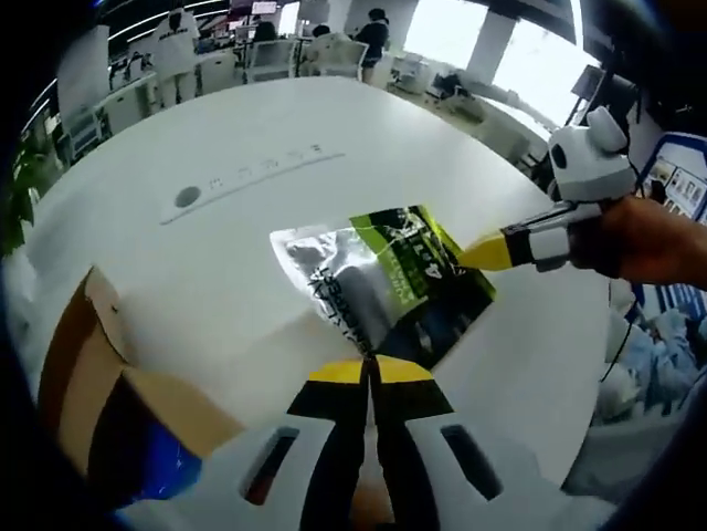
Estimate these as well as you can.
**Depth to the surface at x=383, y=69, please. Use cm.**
Approximately 315.4 cm.

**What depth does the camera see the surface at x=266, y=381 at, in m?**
Approximately 0.148 m.

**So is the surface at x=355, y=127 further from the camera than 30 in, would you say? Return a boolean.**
False

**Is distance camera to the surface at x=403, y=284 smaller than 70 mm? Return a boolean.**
False

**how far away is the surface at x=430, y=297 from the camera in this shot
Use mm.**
Approximately 163 mm.

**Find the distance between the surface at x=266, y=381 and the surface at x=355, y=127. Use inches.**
Approximately 17.6 in.

